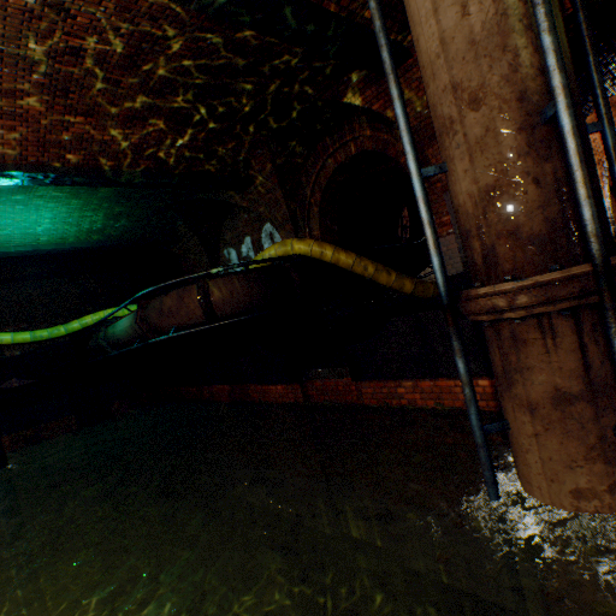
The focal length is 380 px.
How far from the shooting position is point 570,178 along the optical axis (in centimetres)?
229

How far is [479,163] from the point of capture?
2724 mm

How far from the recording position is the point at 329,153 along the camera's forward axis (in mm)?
9347

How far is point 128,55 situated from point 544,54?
5494mm

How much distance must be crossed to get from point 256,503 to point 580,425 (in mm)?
10283

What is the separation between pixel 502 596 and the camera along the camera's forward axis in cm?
542

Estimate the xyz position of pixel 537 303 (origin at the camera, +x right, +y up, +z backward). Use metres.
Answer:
(1.54, 0.03, -2.49)

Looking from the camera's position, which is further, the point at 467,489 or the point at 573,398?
the point at 467,489

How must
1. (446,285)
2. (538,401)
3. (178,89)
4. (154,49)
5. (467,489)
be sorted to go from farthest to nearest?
(178,89) → (154,49) → (467,489) → (446,285) → (538,401)

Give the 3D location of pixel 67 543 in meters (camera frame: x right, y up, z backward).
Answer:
(-7.54, -7.46, -12.44)

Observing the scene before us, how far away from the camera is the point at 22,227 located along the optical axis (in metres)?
10.5

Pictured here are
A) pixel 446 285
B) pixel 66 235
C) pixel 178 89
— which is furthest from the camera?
pixel 66 235

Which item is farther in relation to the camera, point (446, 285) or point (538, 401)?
point (446, 285)

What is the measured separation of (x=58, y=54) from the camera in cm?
535

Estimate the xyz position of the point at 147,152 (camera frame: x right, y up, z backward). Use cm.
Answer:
(-316, 309, -796)

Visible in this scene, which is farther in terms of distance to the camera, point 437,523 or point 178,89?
point 178,89

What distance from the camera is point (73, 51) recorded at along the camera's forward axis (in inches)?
210

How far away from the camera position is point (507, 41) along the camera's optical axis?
2.54 meters

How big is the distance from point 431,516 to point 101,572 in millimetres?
10295

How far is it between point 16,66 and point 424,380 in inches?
280

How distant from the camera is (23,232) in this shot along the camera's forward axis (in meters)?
10.7

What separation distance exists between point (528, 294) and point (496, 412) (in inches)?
123

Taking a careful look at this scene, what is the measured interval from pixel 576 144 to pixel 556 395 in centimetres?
163
